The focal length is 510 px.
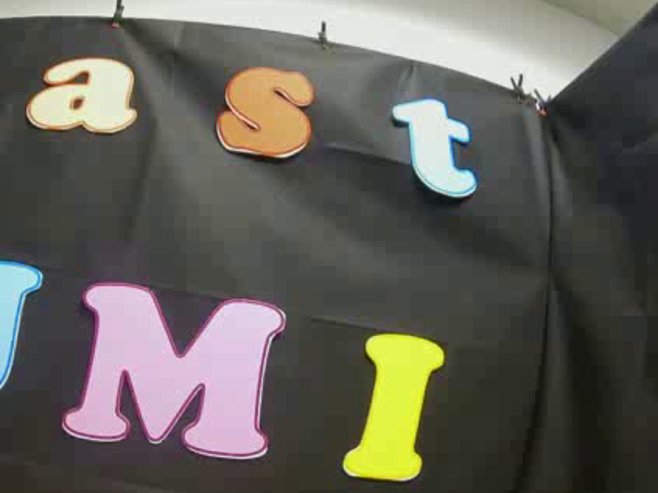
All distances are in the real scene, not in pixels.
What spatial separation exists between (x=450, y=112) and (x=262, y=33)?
0.490 metres

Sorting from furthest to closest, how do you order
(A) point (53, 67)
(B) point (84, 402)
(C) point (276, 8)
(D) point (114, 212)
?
(C) point (276, 8) → (A) point (53, 67) → (D) point (114, 212) → (B) point (84, 402)

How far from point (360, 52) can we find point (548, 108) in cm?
54.2

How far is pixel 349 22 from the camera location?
4.248ft

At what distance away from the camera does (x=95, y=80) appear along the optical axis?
0.977 metres

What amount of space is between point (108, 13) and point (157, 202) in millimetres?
718

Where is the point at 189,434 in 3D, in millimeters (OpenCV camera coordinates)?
(-211, 342, 734)

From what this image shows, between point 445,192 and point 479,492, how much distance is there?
2.234 feet

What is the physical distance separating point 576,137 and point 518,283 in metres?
0.510

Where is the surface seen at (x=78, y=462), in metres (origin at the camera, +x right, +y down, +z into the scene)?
(-0.381, 0.392, 0.664)

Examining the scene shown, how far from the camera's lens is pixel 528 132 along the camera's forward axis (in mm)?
1238

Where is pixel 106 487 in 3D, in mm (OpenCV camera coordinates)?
(-332, 436, 660)

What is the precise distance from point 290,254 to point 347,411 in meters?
0.329

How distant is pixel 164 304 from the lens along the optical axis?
2.658ft

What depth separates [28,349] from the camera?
2.340 ft

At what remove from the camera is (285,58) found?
1.124 metres

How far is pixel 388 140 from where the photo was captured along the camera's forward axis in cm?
108.7

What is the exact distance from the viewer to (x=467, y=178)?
43.61 inches

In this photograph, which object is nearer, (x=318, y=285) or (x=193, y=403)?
(x=193, y=403)

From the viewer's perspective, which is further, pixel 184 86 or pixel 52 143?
pixel 184 86

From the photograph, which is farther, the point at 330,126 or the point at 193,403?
the point at 330,126

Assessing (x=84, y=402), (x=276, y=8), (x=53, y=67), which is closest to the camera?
(x=84, y=402)

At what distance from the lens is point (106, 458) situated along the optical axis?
0.680 metres
